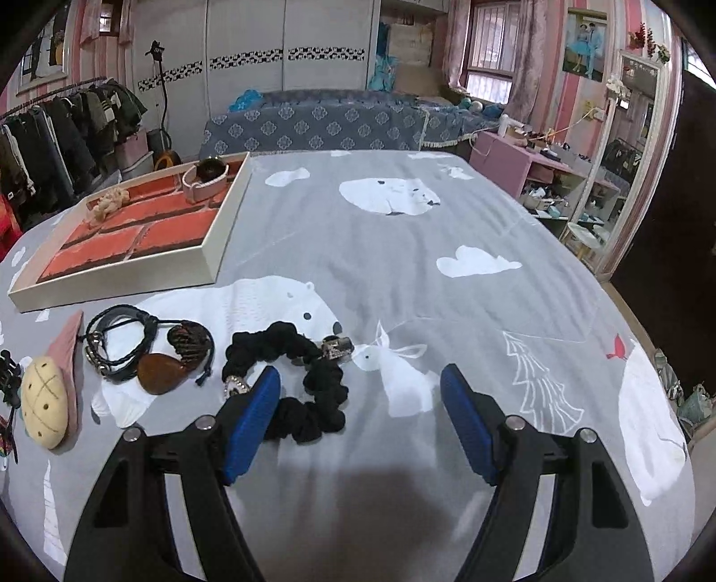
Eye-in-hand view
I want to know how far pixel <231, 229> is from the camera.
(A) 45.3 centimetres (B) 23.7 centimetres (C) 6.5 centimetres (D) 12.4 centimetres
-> B
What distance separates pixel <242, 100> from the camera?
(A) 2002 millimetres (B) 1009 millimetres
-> A
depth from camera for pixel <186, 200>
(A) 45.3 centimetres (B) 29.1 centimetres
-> B
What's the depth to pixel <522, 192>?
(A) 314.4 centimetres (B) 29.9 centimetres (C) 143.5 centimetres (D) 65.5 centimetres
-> C
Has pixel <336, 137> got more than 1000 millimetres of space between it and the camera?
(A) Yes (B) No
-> A
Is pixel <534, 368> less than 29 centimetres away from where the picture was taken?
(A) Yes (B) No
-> A
